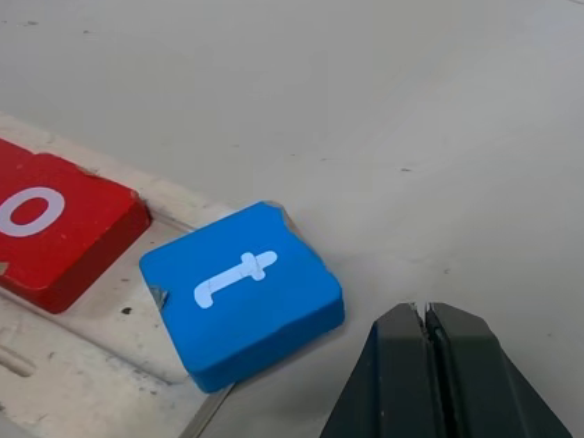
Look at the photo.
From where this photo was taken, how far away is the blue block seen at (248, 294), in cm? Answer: 10.2 centimetres.
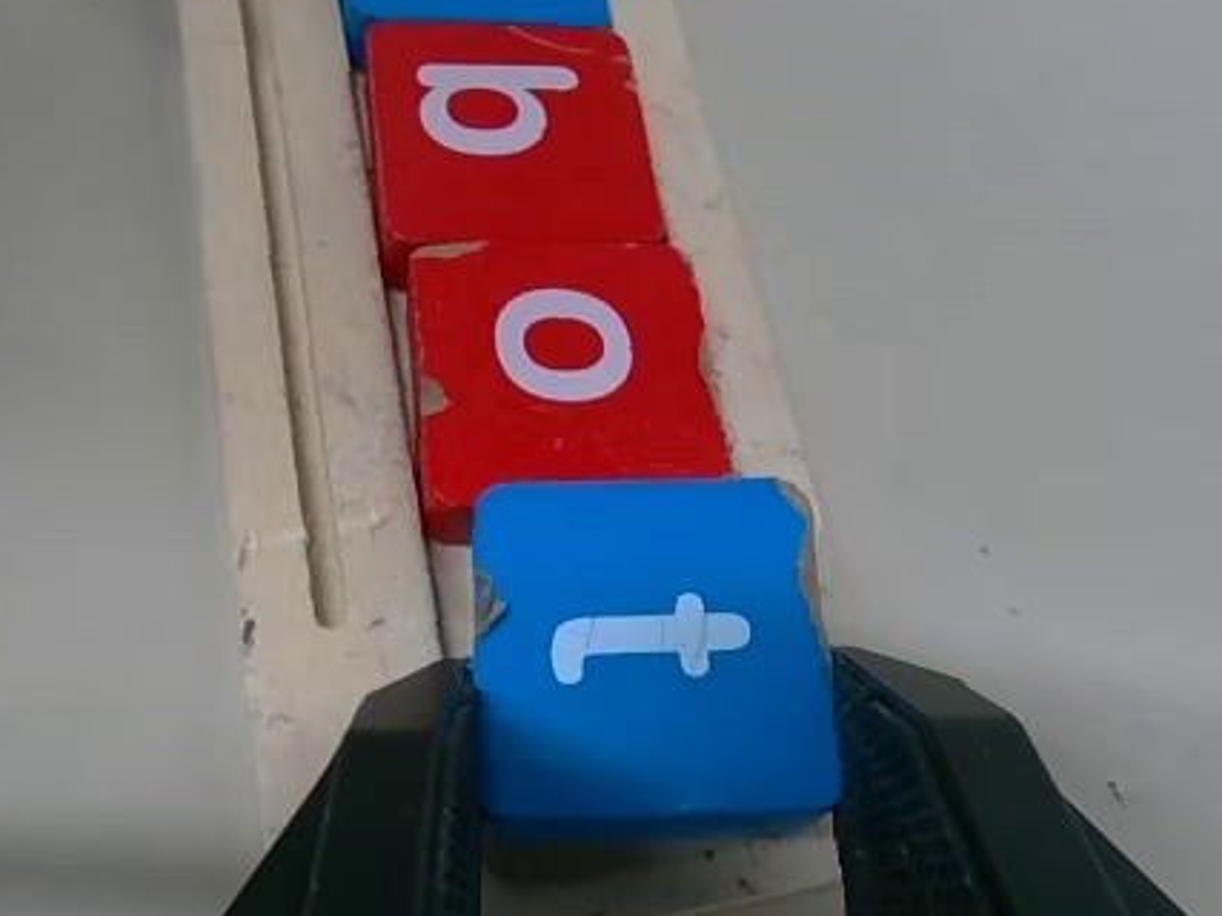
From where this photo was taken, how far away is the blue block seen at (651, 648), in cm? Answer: 9.2 centimetres.
